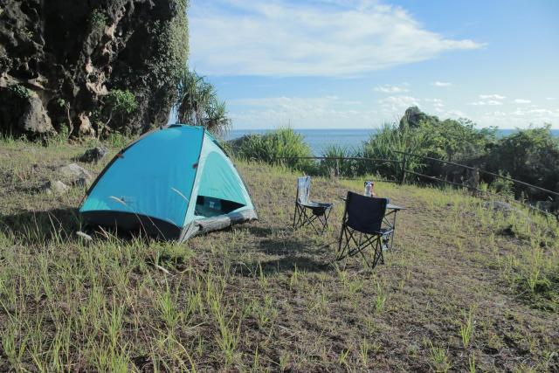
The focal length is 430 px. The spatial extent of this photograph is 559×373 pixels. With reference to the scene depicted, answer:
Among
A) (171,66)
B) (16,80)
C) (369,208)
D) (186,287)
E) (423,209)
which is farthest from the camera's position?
(171,66)

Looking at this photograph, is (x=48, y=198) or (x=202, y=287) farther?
(x=48, y=198)

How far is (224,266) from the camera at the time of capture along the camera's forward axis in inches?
187

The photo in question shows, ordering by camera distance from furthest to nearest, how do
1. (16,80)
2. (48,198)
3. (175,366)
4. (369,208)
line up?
(16,80) → (48,198) → (369,208) → (175,366)

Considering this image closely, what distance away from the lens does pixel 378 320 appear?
3.91 meters

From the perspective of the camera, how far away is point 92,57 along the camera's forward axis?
1314 centimetres

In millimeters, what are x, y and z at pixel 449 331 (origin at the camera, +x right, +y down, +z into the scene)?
(1491, 1272, 3783)

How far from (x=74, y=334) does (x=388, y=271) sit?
3.39m

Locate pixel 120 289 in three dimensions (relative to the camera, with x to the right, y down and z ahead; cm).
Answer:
(-148, 96, 401)

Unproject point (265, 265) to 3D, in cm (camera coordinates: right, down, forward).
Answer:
(-17, 92, 506)

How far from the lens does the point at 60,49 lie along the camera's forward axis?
40.1 feet

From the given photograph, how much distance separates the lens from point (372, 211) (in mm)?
5195

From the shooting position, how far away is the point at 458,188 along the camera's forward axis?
12344 millimetres

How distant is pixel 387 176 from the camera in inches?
561

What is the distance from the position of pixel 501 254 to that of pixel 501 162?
9116mm

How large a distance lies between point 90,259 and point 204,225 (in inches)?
66.4

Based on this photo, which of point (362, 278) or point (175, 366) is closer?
point (175, 366)

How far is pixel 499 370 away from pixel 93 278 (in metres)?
3.57

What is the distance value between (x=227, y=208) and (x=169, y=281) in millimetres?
2921

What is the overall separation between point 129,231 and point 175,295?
195cm

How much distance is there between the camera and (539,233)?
22.5 feet

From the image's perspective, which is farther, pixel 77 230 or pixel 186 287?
pixel 77 230

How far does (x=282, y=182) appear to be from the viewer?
34.2ft
